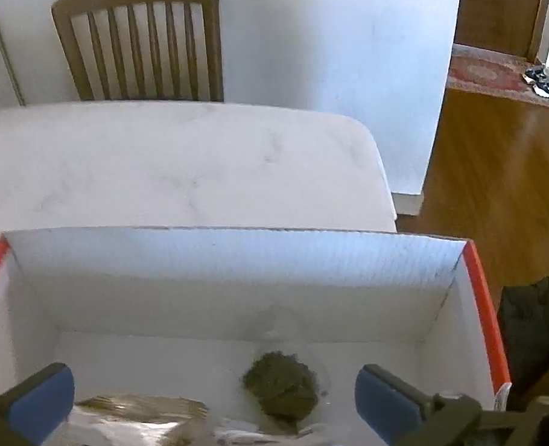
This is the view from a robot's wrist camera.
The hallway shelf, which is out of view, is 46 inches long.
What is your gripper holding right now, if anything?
Nothing that I can see
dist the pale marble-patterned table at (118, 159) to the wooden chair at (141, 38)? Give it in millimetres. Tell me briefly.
approx 800 millimeters
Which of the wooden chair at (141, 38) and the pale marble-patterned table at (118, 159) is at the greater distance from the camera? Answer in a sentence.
I think the wooden chair.
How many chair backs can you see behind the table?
There is one chair back behind the table.
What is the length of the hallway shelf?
46 inches
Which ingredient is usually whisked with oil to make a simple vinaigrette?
Vinegar
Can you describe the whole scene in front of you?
An open white box with red edges sits in the foreground, holding a clear plastic bag with something dark in it and a shiny gold-toned package. Behind it is a pale marble-patterned table with a wooden slatted chair on the far side. A wooden floor and part of a reddish rug are visible on the right.
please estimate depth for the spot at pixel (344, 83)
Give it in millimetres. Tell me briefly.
1185 millimeters from the camera.
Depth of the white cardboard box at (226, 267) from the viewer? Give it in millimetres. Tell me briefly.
About 257 millimeters from the camera.
